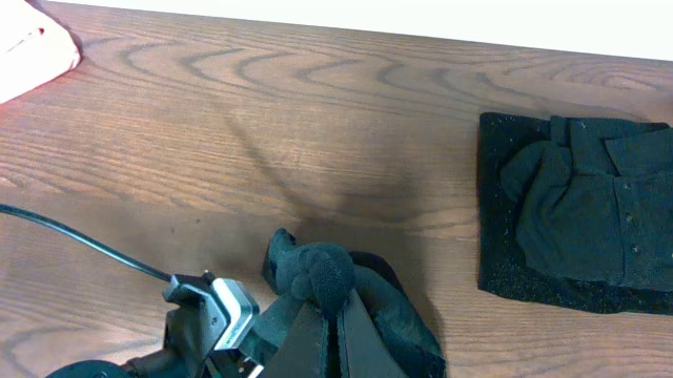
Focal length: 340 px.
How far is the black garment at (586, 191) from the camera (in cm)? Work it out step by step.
True size ≈ 21.5 cm
Edges: (586, 119), (586, 280)
Apparent size = 280 - 119 = 161 px
Depth = focal length × true size / apparent size = 340 × 21.5 / 161 = 45.4 cm
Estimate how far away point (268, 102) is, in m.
0.557
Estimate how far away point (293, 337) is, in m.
0.065
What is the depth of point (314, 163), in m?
0.526
